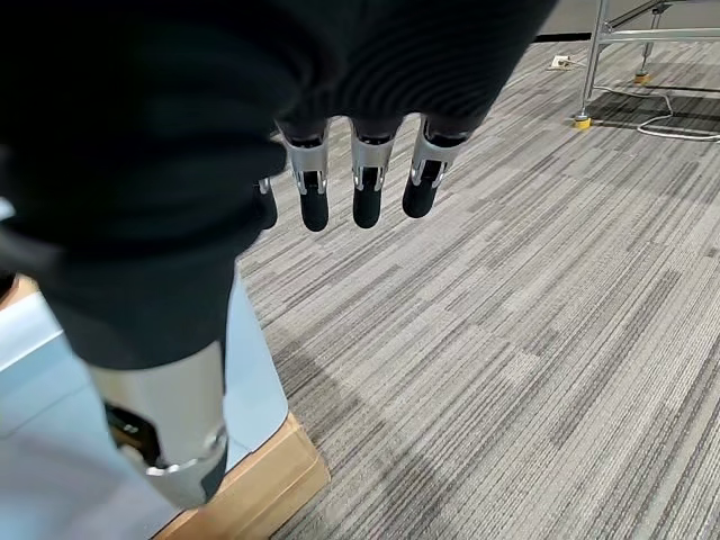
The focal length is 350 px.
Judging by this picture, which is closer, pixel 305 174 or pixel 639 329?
pixel 305 174

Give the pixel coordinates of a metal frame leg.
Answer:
(591,69)

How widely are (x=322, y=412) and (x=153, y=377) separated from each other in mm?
712

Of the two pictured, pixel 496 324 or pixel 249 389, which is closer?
pixel 249 389

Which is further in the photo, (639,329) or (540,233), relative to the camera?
(540,233)

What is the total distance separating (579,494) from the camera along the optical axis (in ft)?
1.783

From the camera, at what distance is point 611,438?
0.593 m

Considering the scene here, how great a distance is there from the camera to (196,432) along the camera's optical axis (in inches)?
2.92

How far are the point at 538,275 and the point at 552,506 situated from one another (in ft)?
1.784

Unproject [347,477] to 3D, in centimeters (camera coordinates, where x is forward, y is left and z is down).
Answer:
(63.0, -0.7, 33.7)

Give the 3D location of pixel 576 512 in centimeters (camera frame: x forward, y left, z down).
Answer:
(52.9, -34.8, 33.6)

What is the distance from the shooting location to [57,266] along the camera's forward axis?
0.169 ft

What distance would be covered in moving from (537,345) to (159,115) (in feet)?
2.753

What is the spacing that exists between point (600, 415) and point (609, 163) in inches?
39.09

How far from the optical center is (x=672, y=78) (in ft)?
5.375

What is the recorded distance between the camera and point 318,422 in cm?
71.9

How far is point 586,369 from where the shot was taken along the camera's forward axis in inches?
27.22

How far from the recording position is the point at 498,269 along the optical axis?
0.949 m
